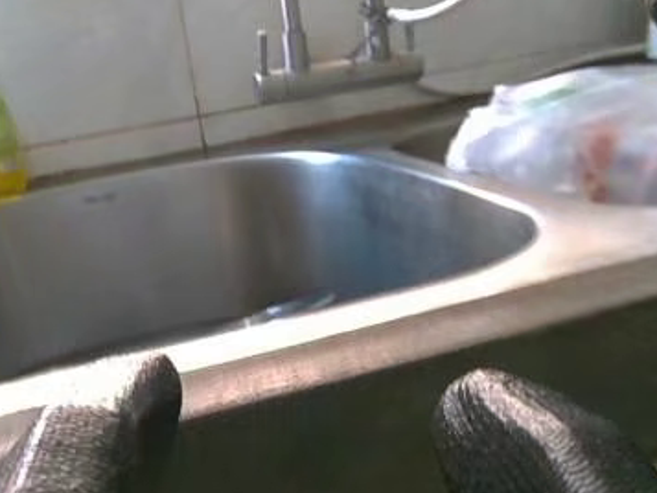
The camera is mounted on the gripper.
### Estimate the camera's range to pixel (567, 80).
0.497 m

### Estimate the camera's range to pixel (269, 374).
0.268 m

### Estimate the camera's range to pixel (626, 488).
0.069 m

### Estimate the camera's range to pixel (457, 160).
0.546 m

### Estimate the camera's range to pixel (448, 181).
0.543 m

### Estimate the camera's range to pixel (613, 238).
0.375 m

